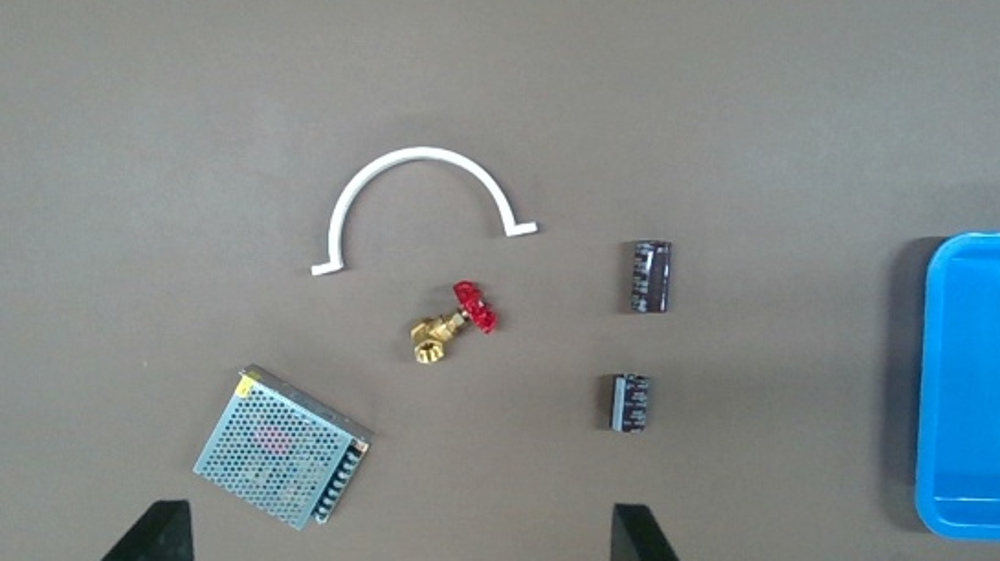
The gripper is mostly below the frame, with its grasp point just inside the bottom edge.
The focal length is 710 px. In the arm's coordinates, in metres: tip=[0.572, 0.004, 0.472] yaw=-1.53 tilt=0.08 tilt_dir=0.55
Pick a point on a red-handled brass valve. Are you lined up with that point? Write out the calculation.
Red-handled brass valve: pixel (430, 332)
Where the gripper would land: (455, 336)
Offset right in the image ≈ -0.022 m
Offset up in the image ≈ 0.004 m
Image right, in the arm's axes = (cos(yaw), sin(yaw)) = (cos(-1.53), sin(-1.53)) = (0.041, -0.999)
Image up, in the arm's axes = (-sin(yaw), cos(yaw)) = (0.999, 0.041)
Move = offset right × image right + offset up × image up = -0.022 × (0.041, -0.999) + 0.004 × (0.999, 0.041) = (0.003, 0.022) m
Goal = tip + move = (0.572, 0.004) + (0.003, 0.022) = (0.575, 0.026) m
Length of the move = √(0.003² + 0.022²) = 0.022 m
Lined up (within 0.02 m)? 0.022 ≥ 0.02, so no
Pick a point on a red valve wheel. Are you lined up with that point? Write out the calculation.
Red valve wheel: pixel (474, 305)
Where the gripper would land: (455, 336)
Offset right in the image ≈ 0.017 m
Offset up in the image ≈ 0.028 m
Image right, in the arm's axes = (cos(yaw), sin(yaw)) = (cos(-1.53), sin(-1.53)) = (0.041, -0.999)
Image up, in the arm's axes = (-sin(yaw), cos(yaw)) = (0.999, 0.041)
Move = offset right × image right + offset up × image up = 0.017 × (0.041, -0.999) + 0.028 × (0.999, 0.041) = (0.029, -0.016) m
Goal = tip + move = (0.572, 0.004) + (0.029, -0.016) = (0.601, -0.012) m
Length of the move = √(0.029² + (-0.016)²) = 0.033 m
Lined up (within 0.02 m)? 0.033 ≥ 0.02, so no
